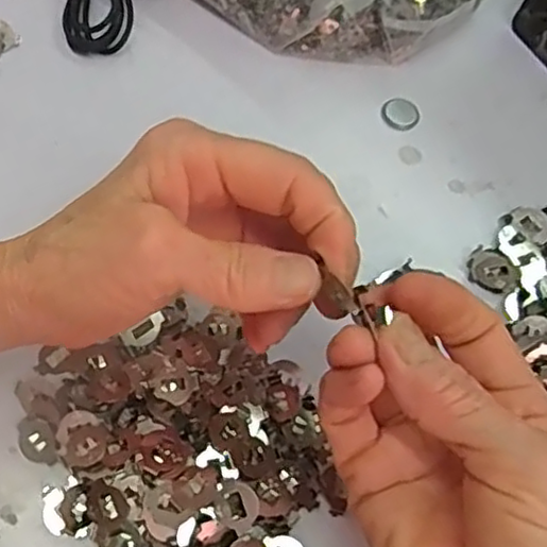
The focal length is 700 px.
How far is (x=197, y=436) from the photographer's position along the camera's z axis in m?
0.265

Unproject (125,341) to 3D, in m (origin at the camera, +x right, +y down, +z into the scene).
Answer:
(-0.064, 0.029, 0.289)

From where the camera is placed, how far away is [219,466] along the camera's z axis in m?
0.260

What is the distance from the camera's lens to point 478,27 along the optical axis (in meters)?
0.428

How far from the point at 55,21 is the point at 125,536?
275 millimetres

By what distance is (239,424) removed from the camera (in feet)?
0.901

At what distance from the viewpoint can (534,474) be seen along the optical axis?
0.202 m

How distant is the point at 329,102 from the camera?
383 millimetres

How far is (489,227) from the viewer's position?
36.4 centimetres

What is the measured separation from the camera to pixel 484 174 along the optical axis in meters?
0.382

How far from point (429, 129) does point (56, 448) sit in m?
0.254

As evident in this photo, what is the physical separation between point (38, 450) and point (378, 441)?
13.2cm

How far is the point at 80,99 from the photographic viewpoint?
1.182 feet

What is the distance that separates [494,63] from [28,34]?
0.261 meters

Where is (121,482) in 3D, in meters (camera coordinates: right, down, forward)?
(-0.059, 0.081, 0.261)

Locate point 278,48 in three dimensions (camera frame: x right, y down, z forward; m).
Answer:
(0.001, -0.123, 0.391)
